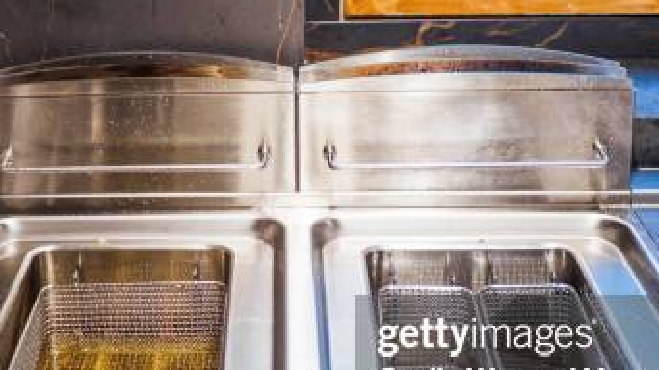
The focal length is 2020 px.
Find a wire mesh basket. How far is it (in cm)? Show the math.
Location: (122, 347)
Endpoints: (12, 361), (222, 336)
Span in the image = sqrt((222 - 12)^2 + (361 - 336)^2) = 211 px
Physical span: about 23.7 cm
Distance = focal length * physical span / span in the image = 2020 * 23.7 / 211 = 226.9 cm
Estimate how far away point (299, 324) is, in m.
2.086
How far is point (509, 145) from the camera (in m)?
2.341
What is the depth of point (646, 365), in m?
2.028
